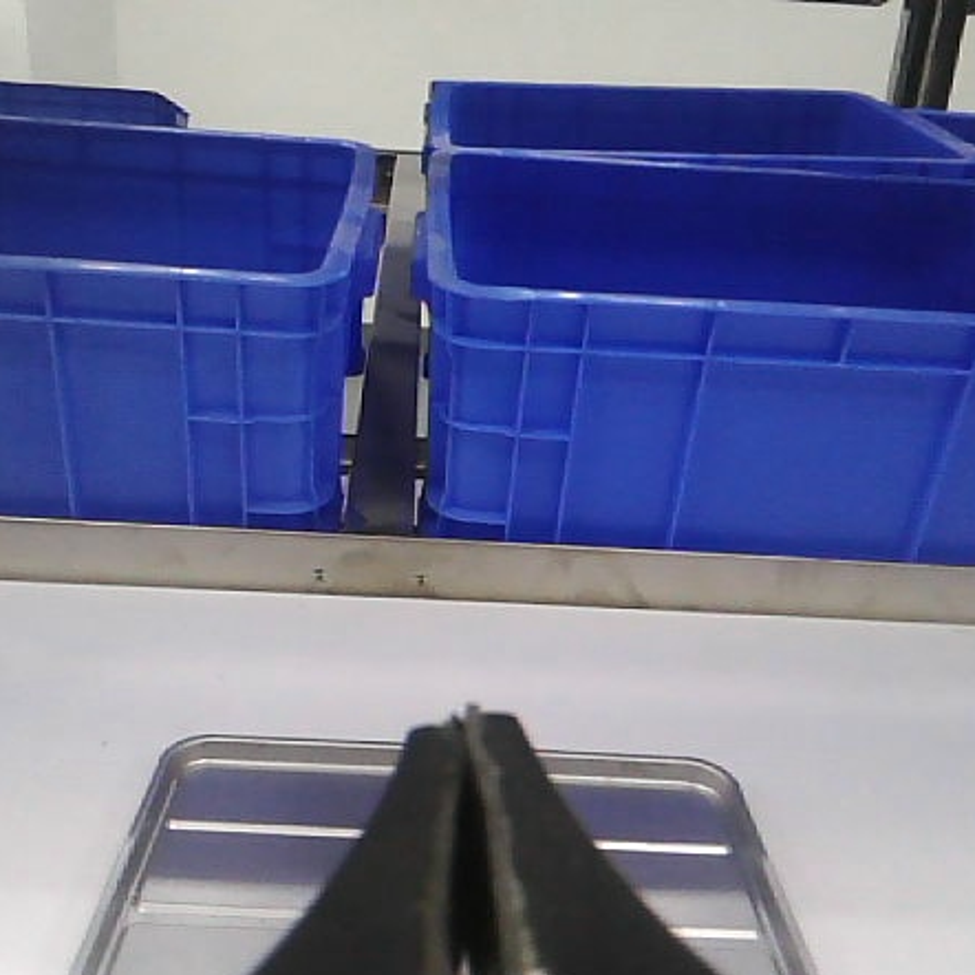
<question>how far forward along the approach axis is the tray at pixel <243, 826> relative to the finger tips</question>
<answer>0.242 metres forward.</answer>
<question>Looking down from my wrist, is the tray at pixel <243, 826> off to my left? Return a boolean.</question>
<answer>True</answer>
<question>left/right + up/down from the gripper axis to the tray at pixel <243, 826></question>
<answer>0.079 metres left, 0.184 metres down.</answer>
